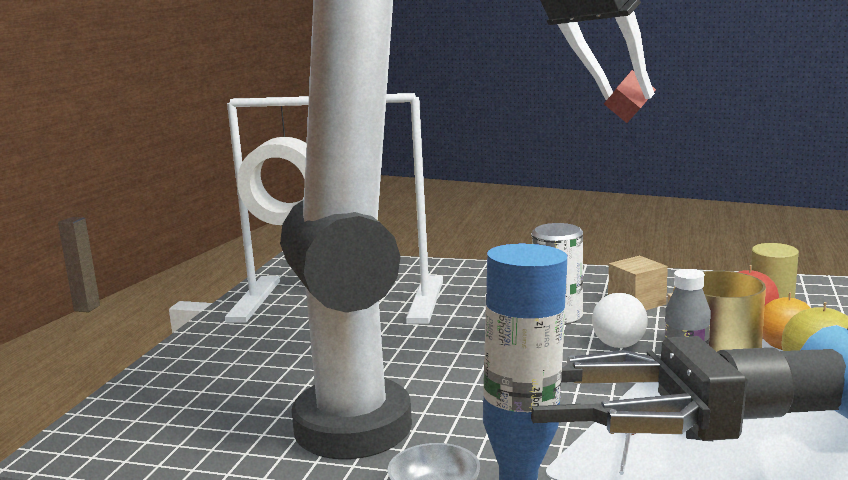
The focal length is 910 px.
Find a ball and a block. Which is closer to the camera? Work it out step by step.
Ball: pixel (619, 320), depth ≈ 107.1 cm
Block: pixel (627, 98), depth ≈ 94.0 cm
Compare the depths: 94.0 < 107.1
Answer: block
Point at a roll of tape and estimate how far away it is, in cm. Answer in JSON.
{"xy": [253, 183], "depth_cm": 122.6}
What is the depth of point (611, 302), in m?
1.084
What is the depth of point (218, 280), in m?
3.566
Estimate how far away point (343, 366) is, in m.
0.888
